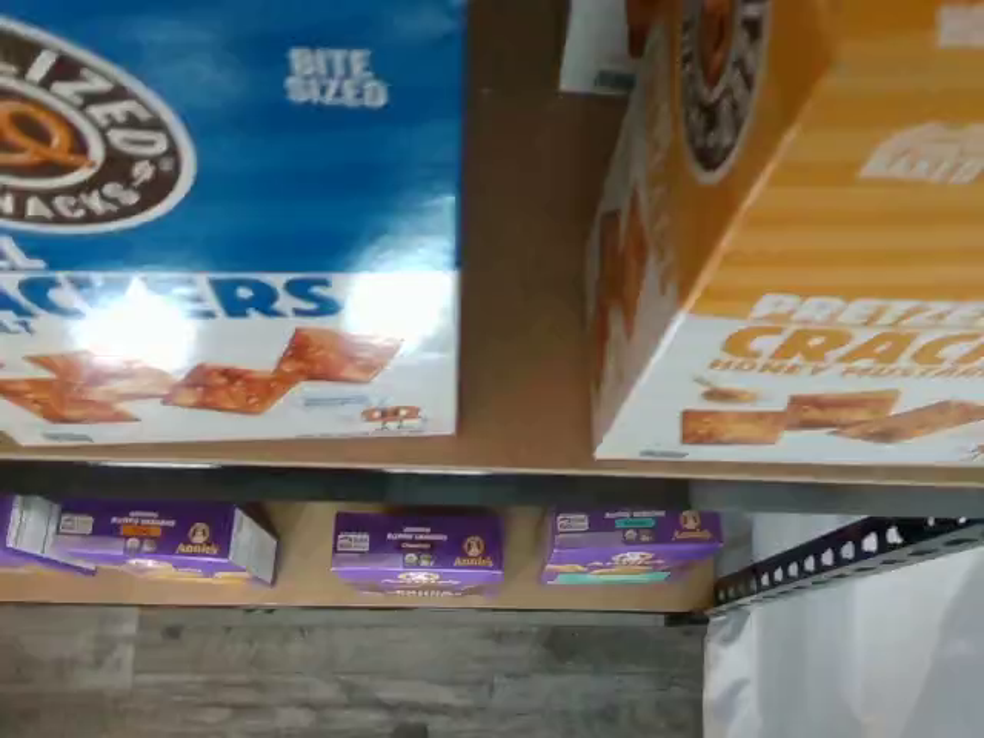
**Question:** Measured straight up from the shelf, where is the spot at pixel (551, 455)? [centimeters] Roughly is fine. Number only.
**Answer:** 0

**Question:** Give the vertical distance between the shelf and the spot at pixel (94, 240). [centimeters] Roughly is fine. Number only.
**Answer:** 15

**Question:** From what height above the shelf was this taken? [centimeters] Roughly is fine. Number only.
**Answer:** 31

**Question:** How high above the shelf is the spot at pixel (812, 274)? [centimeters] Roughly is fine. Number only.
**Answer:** 15

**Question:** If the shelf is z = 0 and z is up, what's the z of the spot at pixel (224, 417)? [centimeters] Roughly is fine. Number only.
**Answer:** 4

